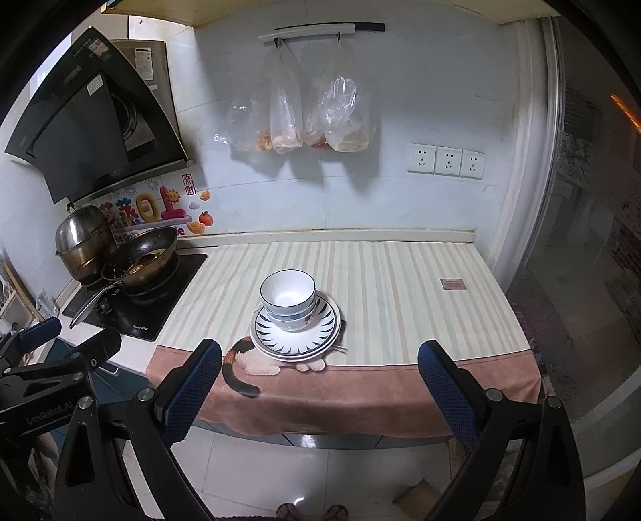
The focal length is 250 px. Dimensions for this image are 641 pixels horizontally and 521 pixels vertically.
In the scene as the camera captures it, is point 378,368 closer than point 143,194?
Yes

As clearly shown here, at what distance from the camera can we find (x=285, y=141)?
55.2cm

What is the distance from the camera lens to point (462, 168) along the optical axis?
640mm

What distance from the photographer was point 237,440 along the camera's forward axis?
0.984 m

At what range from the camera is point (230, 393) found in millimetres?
451

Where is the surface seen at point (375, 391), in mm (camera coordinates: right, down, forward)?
(109, 233, 438)

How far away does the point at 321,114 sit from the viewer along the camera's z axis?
19.53 inches

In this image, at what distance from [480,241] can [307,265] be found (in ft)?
2.169

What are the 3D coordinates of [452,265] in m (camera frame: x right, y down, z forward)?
(0.418, -0.020, 0.710)

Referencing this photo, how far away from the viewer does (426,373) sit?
0.334 ft

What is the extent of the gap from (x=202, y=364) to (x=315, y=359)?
44.0cm

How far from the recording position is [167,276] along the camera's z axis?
2.221ft

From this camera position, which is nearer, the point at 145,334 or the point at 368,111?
the point at 368,111

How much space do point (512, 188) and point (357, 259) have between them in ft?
1.809

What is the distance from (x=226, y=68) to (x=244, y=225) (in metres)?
0.550

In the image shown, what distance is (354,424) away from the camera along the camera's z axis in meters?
0.460

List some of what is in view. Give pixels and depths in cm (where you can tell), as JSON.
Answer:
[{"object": "steel pot", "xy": [82, 241]}, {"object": "dirty wok", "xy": [144, 257], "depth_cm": 73.0}, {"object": "striped cloth", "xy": [401, 305], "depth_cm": 60.8}]
